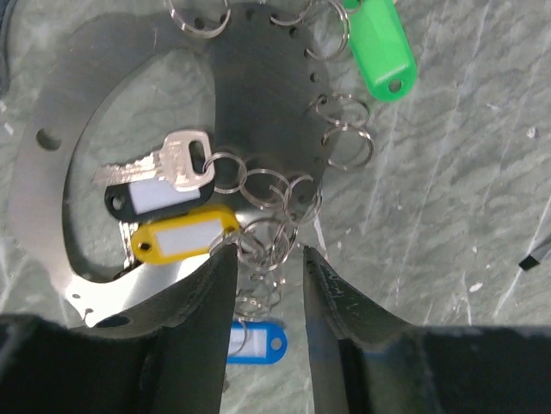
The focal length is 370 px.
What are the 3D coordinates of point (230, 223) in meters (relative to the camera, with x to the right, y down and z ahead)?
(-0.021, 0.008, 0.171)

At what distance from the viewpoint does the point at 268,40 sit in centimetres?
14.8

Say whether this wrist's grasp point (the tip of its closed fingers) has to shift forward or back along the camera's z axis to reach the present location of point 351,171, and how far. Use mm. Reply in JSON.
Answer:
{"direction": "forward", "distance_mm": 28}

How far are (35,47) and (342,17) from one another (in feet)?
0.383

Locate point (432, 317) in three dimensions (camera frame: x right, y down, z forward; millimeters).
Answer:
(98, 69, 228)

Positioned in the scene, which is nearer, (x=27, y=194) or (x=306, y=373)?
(x=27, y=194)

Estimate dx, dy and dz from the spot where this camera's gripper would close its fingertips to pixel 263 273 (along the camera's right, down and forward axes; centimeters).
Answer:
(-0.4, 1.6, 4.6)

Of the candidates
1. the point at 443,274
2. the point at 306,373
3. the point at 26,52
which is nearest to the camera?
the point at 26,52

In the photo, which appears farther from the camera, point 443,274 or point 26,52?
point 443,274

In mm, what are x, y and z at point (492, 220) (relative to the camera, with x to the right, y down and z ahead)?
(120, 7, 201)

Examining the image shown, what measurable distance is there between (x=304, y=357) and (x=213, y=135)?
0.482 feet

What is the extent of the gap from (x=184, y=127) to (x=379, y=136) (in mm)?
88

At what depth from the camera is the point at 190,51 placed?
146 millimetres

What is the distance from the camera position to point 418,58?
0.159 metres

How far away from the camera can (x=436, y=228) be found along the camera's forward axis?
19.9 centimetres

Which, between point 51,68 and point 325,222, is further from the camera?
point 325,222

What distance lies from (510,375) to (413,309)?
20.8 cm

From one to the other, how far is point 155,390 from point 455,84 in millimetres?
170

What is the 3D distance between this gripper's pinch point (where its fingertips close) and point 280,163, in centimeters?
4.3

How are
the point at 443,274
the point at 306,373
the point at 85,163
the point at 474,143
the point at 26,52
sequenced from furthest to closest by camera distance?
1. the point at 306,373
2. the point at 443,274
3. the point at 474,143
4. the point at 85,163
5. the point at 26,52

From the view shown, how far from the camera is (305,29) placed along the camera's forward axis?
0.148 m

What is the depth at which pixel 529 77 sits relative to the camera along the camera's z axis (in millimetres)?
169

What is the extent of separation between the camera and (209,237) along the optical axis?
173mm

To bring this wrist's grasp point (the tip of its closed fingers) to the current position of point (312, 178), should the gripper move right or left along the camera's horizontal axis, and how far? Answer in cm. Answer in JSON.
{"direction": "right", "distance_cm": 1.9}

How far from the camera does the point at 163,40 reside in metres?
0.143

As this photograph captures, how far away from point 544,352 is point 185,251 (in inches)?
6.15

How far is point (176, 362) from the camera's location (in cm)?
6.3
